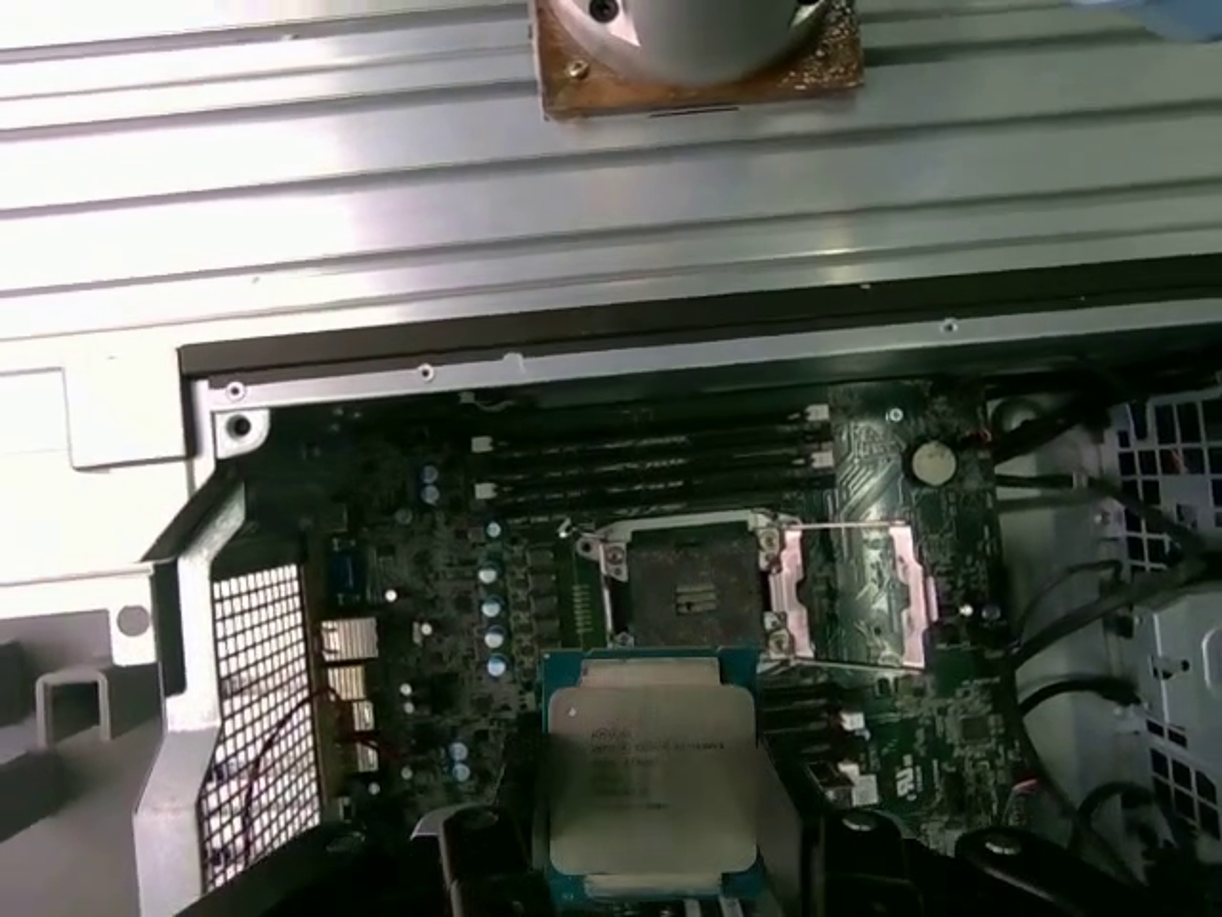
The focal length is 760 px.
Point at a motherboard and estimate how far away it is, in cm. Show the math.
Location: (812, 526)
Edge pixels: (319, 627), (1000, 613)
Apparent size = sqrt((1000 - 319)**2 + (627 - 613)**2) = 681 px
True size ~ 30.1 cm
Distance = focal length * true size / apparent size = 760 * 30.1 / 681 = 33.6 cm
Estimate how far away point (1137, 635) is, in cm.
27.3
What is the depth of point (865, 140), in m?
0.37
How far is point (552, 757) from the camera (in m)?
0.15
